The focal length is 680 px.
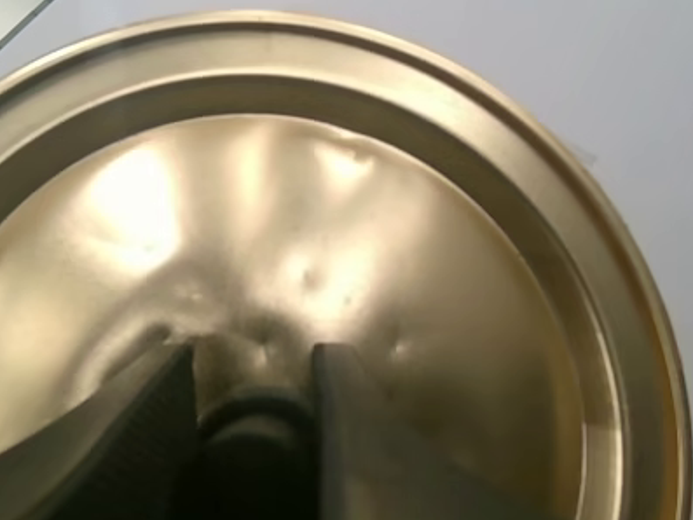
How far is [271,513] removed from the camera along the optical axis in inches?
4.47

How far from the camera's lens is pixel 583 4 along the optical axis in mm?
357

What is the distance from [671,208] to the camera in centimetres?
32.8

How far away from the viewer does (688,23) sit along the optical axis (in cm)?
35.6

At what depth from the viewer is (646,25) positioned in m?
0.356
